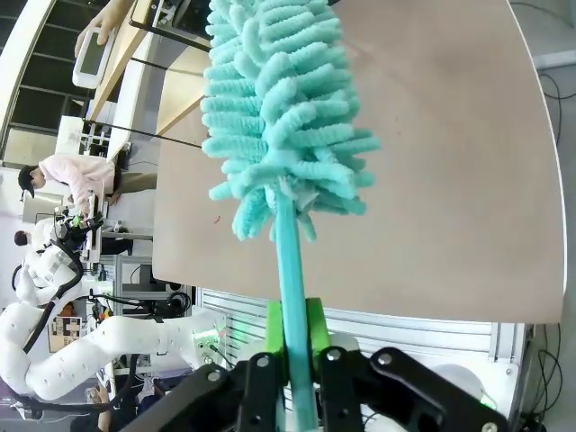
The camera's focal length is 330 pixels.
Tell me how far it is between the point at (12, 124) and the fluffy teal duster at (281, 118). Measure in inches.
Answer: roughly 247.9 inches
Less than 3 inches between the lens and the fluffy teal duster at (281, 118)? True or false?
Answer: false
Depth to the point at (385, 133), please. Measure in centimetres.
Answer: roughly 52.5 centimetres
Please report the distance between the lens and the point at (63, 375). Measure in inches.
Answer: roughly 27.4 inches
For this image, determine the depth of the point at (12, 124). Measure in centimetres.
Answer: roughly 403.2 centimetres
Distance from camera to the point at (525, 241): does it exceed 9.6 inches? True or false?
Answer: true
